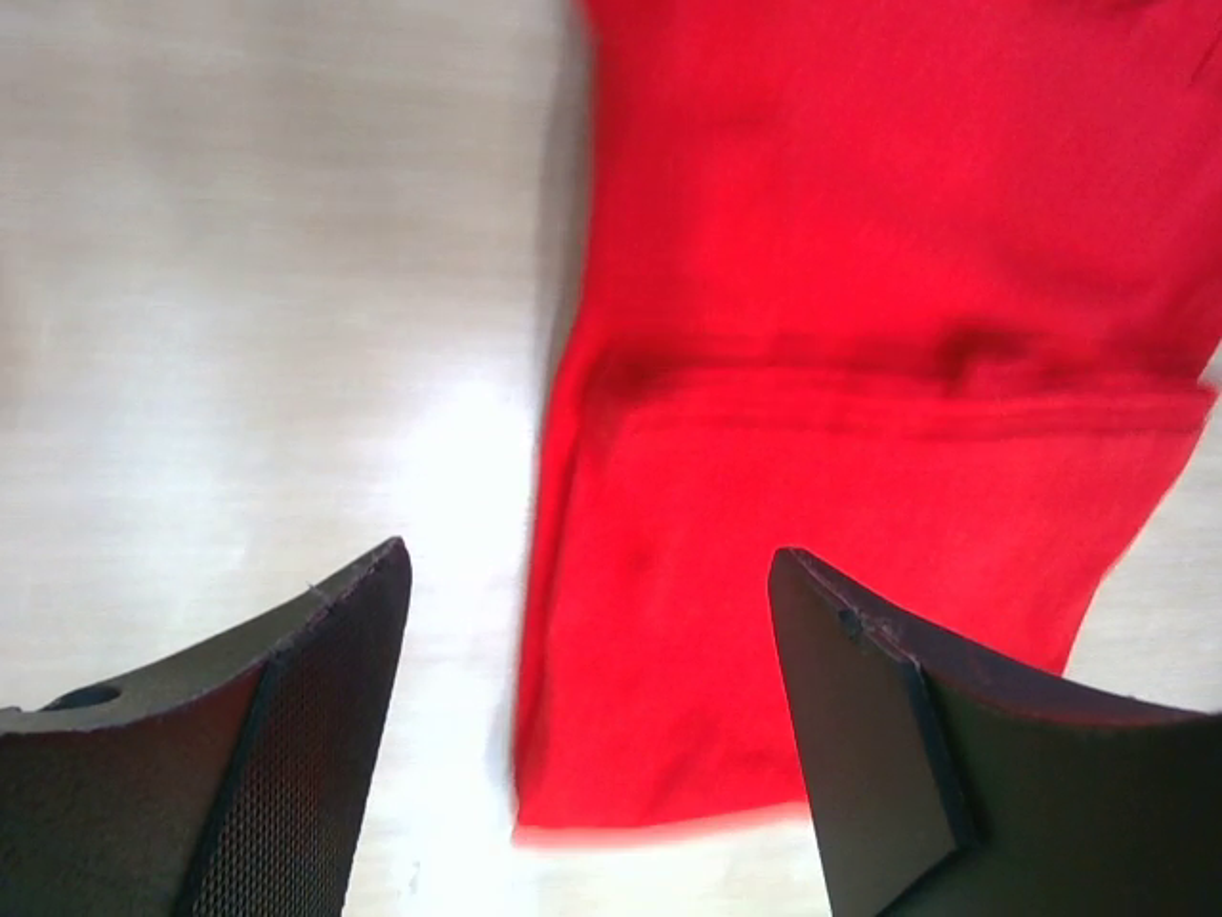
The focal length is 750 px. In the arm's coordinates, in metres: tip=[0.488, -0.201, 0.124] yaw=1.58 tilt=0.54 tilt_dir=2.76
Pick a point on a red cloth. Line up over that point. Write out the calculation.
Red cloth: at (898, 333)
Going straight down, the gripper lands at: (526, 401)
Error right in the picture ≈ 0.127 m
Error up in the picture ≈ 0.019 m
Picture right, in the arm's axes = (cos(yaw), sin(yaw)) = (cos(1.58), sin(1.58)) = (-0.009, 1.000)
Picture up, in the arm's axes = (-sin(yaw), cos(yaw)) = (-1.000, -0.009)
Move = error right · picture right + error up · picture up = 0.127 · (-0.009, 1.000) + 0.019 · (-1.000, -0.009) = (-0.020, 0.127) m
Target = tip + move = (0.488, -0.201) + (-0.020, 0.127) = (0.468, -0.074) m
Distance to move = √((-0.020)² + 0.127²) = 0.129 m
Lined up to begin with (within 0.02 m)? 0.129 ≥ 0.02, so no
